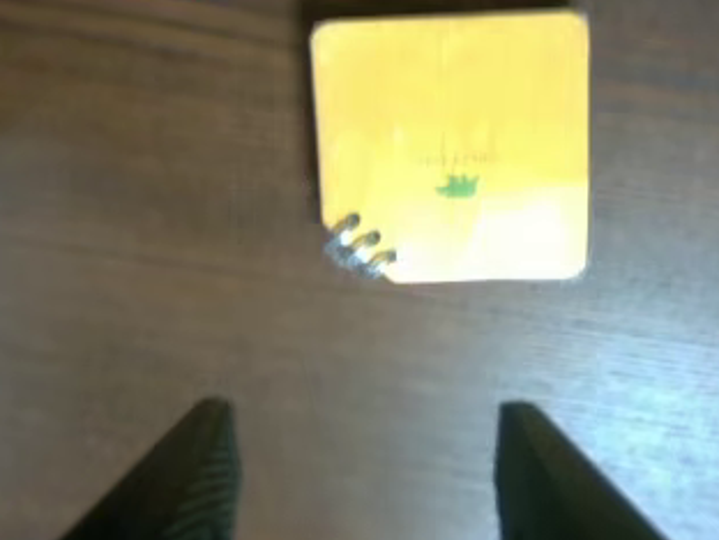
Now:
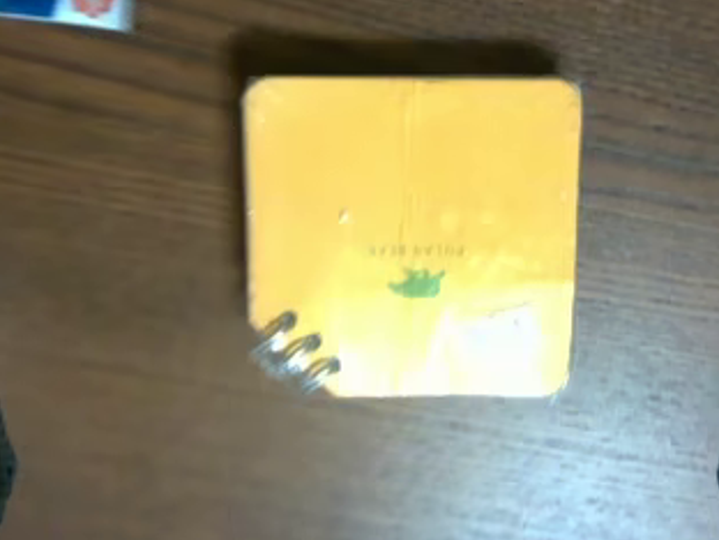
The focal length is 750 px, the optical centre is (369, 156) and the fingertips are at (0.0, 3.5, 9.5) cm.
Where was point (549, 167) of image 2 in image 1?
[564, 86]
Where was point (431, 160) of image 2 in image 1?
[464, 84]
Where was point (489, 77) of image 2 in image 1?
[511, 13]
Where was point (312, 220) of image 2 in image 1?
[370, 138]
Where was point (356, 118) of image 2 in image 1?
[401, 52]
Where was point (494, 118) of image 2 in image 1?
[515, 47]
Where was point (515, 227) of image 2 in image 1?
[536, 137]
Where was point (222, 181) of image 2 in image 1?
[295, 110]
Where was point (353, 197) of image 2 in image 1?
[403, 117]
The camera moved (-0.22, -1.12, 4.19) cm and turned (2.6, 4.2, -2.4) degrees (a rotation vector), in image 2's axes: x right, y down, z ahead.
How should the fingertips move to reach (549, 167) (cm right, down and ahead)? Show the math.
Match in image 1: (564, 86)
Lens distortion: small
With the camera's turn undone = (564, 86) rotated by (-2.6, -4.2, 2.4) degrees = (508, 128)
Parallax in x = 508 - 549 = -41 px
Pixels from centre = 508 - 369 = 139 px
Depth = (focal length * move right - pixels from centre * move ahead) / parallax = (750 * (-0.22) - 139 * 4.19) / (-41) = (-165 - 582.41) / (-41) = -747.41 / (-41) = 18.2 cm
Right of the camera = (x - centre x) * depth / focal length = (549 - 369) * 18.2 / 750 = 4.4 cm
Down from the camera = (y - centre y) * depth / focal length = (167 - 156) * 18.2 / 750 = 0.3 cm
Offset = (right, down, depth) - fingertips = (4.4, 0.3, 18.2) - (0.0, 3.5, 9.5) = (4.4, -3.2, 8.7) cm
Between the fingers? no
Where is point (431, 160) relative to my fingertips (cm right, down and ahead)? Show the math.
Match in image 1: (464, 84)
Lens distortion: small
With the camera's turn undone = (464, 84) rotated by (-2.6, -4.2, 2.4) degrees = (411, 121)
Parallax in y = 121 - 160 = -39 px
Pixels from centre = 121 - 156 = -35 px
Depth = (focal length * move down - pixels from centre * move ahead) / parallax = (750 * (-1.12) - (-35) * 4.19) / (-39) = (-840 - (-146.65)) / (-39) = -693.35 / (-39) = 17.8 cm
Right of the camera = (x - centre x) * depth / focal length = (431 - 369) * 17.8 / 750 = 1.5 cm
Down from the camera = (y - centre y) * depth / focal length = (160 - 156) * 17.8 / 750 = 0.1 cm
Offset = (right, down, depth) - fingertips = (1.5, 0.1, 17.8) - (0.0, 3.5, 9.5) = (1.5, -3.4, 8.3) cm
Between the fingers? no
